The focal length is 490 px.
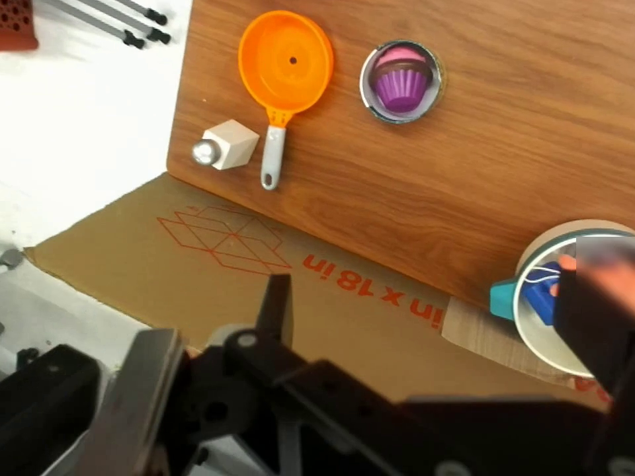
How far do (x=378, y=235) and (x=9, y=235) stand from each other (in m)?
1.692

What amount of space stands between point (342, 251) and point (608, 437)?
487 millimetres

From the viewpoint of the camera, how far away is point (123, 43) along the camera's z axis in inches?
53.68

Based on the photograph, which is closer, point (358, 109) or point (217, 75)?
point (358, 109)

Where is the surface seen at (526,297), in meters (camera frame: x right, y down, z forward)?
(0.185, 0.053, 0.422)

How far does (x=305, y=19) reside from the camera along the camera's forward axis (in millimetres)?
425

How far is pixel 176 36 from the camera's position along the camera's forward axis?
1296 mm

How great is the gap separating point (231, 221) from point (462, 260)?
0.849ft

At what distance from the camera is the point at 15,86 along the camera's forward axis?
1.534m

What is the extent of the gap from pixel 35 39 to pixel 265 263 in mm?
1344

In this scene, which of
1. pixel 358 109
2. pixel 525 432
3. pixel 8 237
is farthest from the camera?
pixel 8 237

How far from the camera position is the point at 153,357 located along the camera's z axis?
107 mm

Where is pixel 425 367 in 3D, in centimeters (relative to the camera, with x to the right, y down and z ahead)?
(10.0, 12.0, 44.3)

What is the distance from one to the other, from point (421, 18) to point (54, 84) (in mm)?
1399

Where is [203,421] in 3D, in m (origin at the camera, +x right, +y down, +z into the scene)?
(-0.026, 0.043, 0.114)

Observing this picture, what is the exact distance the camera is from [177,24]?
1.285m

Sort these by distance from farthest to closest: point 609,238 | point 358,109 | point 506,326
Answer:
point 506,326
point 358,109
point 609,238

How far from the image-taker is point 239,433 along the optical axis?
11.5 cm

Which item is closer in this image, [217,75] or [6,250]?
[217,75]

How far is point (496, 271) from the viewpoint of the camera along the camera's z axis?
1.524 ft

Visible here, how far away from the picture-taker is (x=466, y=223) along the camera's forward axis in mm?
460

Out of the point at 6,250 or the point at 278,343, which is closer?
the point at 278,343

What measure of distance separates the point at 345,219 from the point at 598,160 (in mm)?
237
